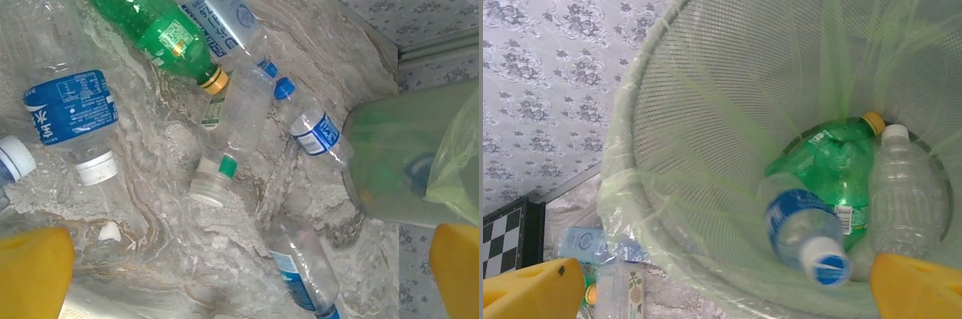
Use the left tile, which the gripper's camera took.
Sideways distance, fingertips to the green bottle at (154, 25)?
Left by 3.5 inches
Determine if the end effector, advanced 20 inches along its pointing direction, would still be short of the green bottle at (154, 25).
Nope
